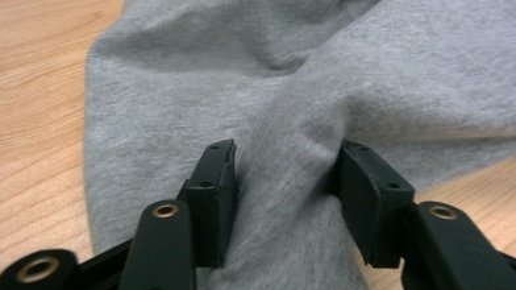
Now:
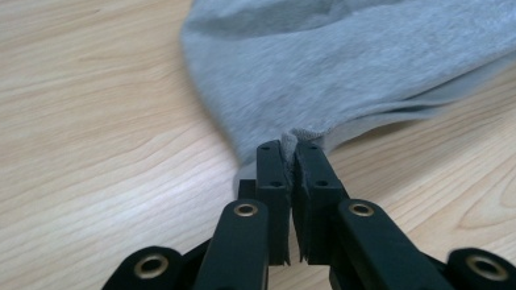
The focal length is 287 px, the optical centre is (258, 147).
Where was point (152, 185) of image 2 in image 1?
out of view
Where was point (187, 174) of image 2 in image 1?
[6, 242]
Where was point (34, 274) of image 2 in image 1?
out of view
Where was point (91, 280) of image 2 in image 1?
out of view
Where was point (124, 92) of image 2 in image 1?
out of view
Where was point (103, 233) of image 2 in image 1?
out of view
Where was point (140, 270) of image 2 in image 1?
on the gripper
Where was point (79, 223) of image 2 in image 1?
out of view
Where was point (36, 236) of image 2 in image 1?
out of view
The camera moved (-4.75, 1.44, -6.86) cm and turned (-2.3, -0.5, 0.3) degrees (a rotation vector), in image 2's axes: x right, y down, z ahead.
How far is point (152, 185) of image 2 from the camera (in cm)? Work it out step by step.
In image 1: out of view, so can't triangulate
Estimated depth ≈ 17.0 cm
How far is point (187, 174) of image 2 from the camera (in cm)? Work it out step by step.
In image 1: (6, 242)
Lens distortion: small
With the camera's turn undone = (6, 242) rotated by (2.3, 0.5, -0.3) degrees = (14, 230)
Disparity in x = 14 - 187 = -173 px
Pixels from centre = 14 - 258 = -244 px
Depth = (focal length × move right - pixels from centre × move ahead) / disparity = (287 × (-4.75) - (-244) × (-6.86)) / (-173) = (-1363.25 - 1673.84) / (-173) = -3037.09 / (-173) = 17.6 cm
